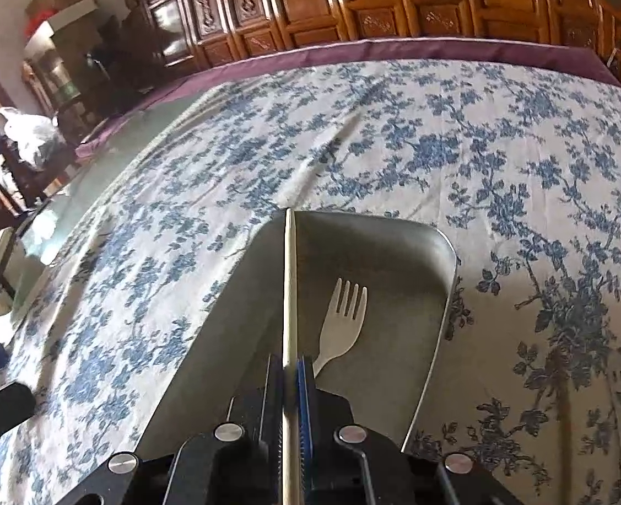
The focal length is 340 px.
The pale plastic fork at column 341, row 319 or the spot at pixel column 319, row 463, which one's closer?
spot at pixel column 319, row 463

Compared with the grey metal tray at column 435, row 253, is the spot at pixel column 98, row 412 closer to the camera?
No

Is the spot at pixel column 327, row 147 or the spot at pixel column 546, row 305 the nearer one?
spot at pixel column 546, row 305

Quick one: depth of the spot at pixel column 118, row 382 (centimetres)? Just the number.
23.2

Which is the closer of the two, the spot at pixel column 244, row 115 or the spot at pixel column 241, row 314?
spot at pixel column 241, row 314

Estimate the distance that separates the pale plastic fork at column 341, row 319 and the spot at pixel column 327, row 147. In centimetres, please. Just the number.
21.6

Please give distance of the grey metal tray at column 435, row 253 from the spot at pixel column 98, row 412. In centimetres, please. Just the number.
27.9

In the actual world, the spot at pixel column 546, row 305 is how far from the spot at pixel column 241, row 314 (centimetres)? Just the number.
19.9

